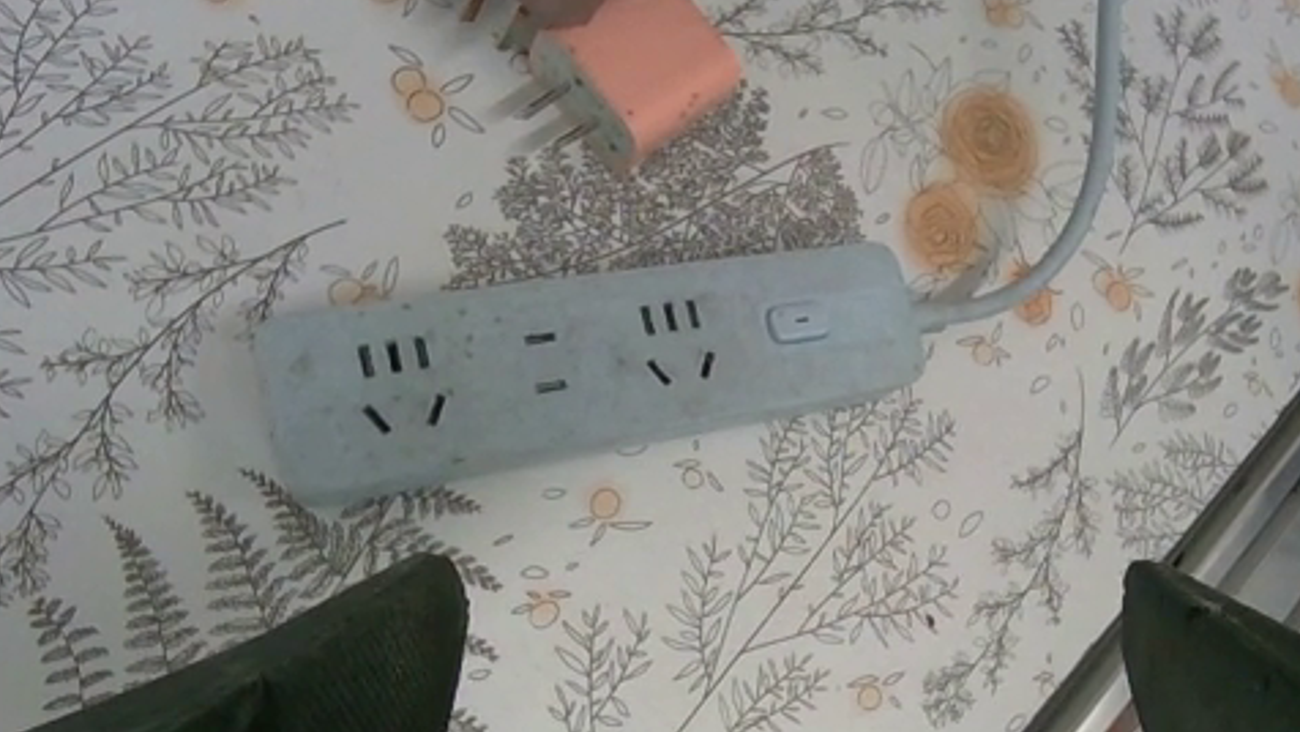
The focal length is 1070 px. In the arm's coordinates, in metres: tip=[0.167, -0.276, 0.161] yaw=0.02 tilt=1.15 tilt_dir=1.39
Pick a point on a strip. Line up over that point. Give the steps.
Strip: at (585, 367)
Spot straight below the gripper: (568, 640)
Gap right in the picture ≈ -0.005 m
Gap up in the picture ≈ 0.066 m
Picture right, in the arm's axes = (cos(yaw), sin(yaw)) = (cos(0.02), sin(0.02)) = (1.000, 0.020)
Picture up, in the arm's axes = (-sin(yaw), cos(yaw)) = (-0.020, 1.000)
Move = gap right × picture right + gap up × picture up = -0.005 × (1.000, 0.020) + 0.066 × (-0.020, 1.000) = (-0.006, 0.066) m
Goal = tip + move = (0.167, -0.276) + (-0.006, 0.066) = (0.161, -0.210) m
Length of the move = √((-0.006)² + 0.066²) = 0.066 m
Lined up to begin with (within 0.02 m)? 0.066 ≥ 0.02, so no
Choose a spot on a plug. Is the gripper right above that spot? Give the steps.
Plug: at (632, 69)
Spot straight below the gripper: (568, 640)
Gap right in the picture ≈ 0.003 m
Gap up in the picture ≈ 0.151 m
Picture right, in the arm's axes = (cos(yaw), sin(yaw)) = (cos(0.02), sin(0.02)) = (1.000, 0.020)
Picture up, in the arm's axes = (-sin(yaw), cos(yaw)) = (-0.020, 1.000)
Move = gap right × picture right + gap up × picture up = 0.003 × (1.000, 0.020) + 0.151 × (-0.020, 1.000) = (0.000, 0.151) m
Goal = tip + move = (0.167, -0.276) + (0.000, 0.151) = (0.167, -0.125) m
Length of the move = √(0.000² + 0.151²) = 0.151 m
Lined up (within 0.02 m)? 0.151 ≥ 0.02, so no
